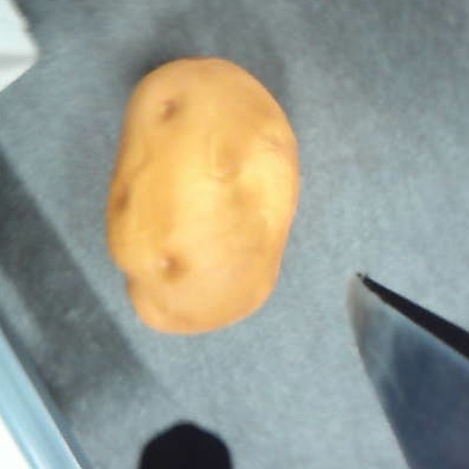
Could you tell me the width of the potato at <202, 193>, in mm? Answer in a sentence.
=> The width of the potato at <202, 193> is 61 mm.
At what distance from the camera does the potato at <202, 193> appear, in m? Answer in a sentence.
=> From where the picture was taken, the potato at <202, 193> is about 0.163 m away.
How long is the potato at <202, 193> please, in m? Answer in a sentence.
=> Based on the photo, the length of the potato at <202, 193> is estimated at 0.092 m.
